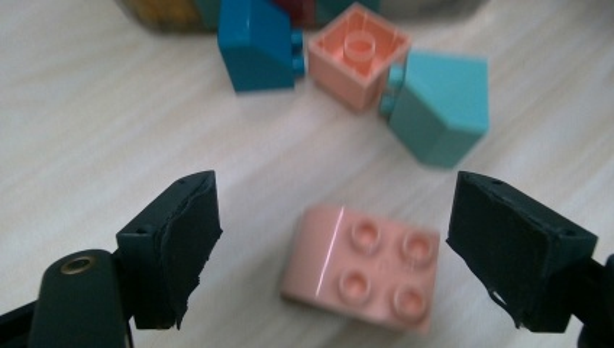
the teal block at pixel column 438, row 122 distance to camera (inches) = 4.3
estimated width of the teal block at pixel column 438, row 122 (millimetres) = 34
